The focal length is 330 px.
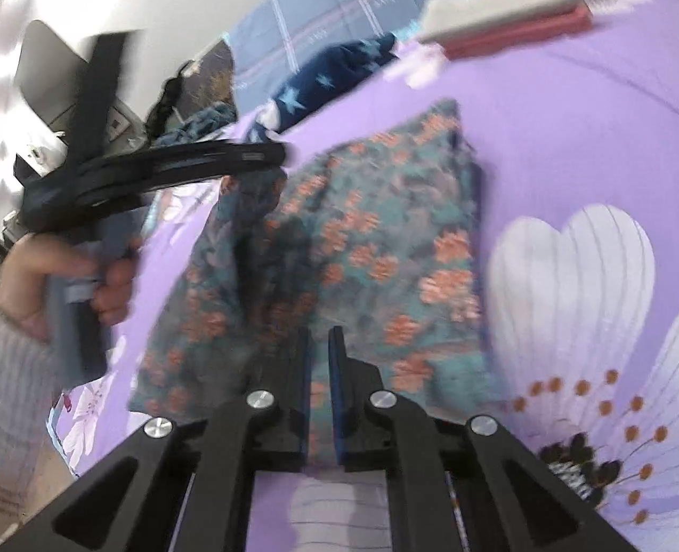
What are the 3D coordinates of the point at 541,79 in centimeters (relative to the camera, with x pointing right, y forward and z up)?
(16.9, 19.5, 15.4)

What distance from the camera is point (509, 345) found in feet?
0.422

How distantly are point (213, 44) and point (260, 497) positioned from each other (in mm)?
1545

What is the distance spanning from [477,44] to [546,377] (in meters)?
0.332

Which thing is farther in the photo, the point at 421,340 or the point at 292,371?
the point at 421,340

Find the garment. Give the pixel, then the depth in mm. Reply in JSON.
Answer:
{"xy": [368, 245], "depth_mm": 211}

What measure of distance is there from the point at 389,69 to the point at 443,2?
0.138m

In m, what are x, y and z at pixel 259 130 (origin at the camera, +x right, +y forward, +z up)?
(-0.161, 0.615, 0.298)

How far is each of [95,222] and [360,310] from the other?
0.492 ft

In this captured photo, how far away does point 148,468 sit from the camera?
5.2 cm

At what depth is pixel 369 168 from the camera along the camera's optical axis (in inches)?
10.46

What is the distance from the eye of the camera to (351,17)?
0.784 m

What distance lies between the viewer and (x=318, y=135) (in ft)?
1.335

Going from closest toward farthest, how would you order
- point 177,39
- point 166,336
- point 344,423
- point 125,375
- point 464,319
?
point 344,423, point 464,319, point 166,336, point 125,375, point 177,39

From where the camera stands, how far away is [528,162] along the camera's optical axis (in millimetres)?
167

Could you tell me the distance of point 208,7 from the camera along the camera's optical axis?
3.461 ft

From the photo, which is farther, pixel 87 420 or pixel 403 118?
pixel 87 420

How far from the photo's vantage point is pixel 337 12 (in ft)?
2.619
